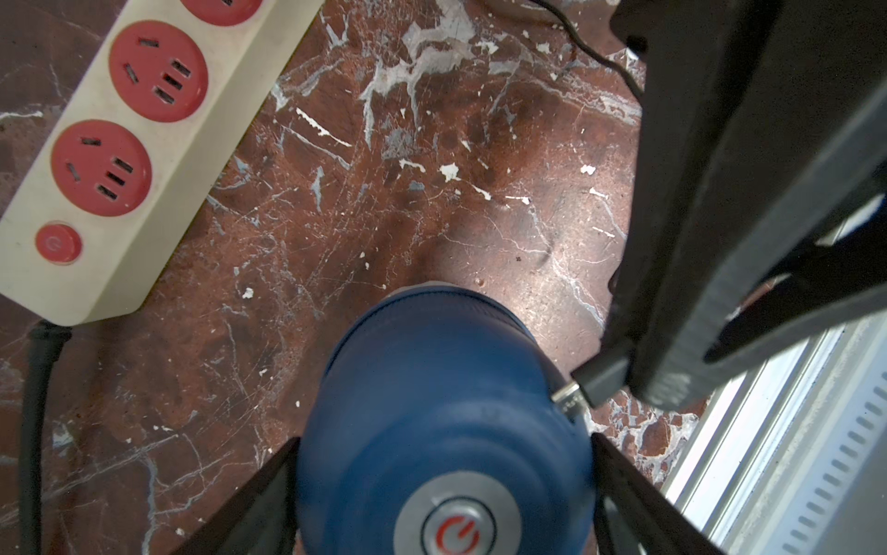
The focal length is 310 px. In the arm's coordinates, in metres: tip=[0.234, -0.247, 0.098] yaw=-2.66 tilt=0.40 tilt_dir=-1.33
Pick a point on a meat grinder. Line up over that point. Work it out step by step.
Meat grinder: pixel (432, 408)
Spot straight below the gripper: (441, 452)
Offset right in the picture: about -0.004 m
Offset up in the picture: about 0.025 m
Picture right, in the arm's axes = (cos(yaw), sin(yaw)) = (cos(-2.66), sin(-2.66)) = (-0.886, -0.463)
Picture up, in the arm's axes = (-sin(yaw), cos(yaw)) = (0.463, -0.886)
Move = offset right * picture right + offset up * picture up = -0.004 * (-0.886, -0.463) + 0.025 * (0.463, -0.886) = (0.015, -0.020) m
Goal = tip + move = (0.234, -0.247) + (0.015, -0.020) = (0.249, -0.267) m
Length of the move = sqrt(0.015^2 + (-0.020)^2) = 0.025 m
Already lined up (within 0.02 m)? 0.025 >= 0.02, so no
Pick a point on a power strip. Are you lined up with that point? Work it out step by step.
Power strip: pixel (225, 110)
Spot straight below the gripper: (441, 452)
Offset right in the picture: about -0.091 m
Offset up in the picture: about 0.117 m
Picture right, in the arm's axes = (cos(yaw), sin(yaw)) = (cos(-2.66), sin(-2.66)) = (-0.886, -0.463)
Picture up, in the arm's axes = (-sin(yaw), cos(yaw)) = (0.463, -0.886)
Move = offset right * picture right + offset up * picture up = -0.091 * (-0.886, -0.463) + 0.117 * (0.463, -0.886) = (0.135, -0.062) m
Goal = tip + move = (0.234, -0.247) + (0.135, -0.062) = (0.369, -0.309) m
Length of the move = sqrt(0.135^2 + (-0.062)^2) = 0.149 m
Lined up (within 0.02 m)? 0.149 >= 0.02, so no
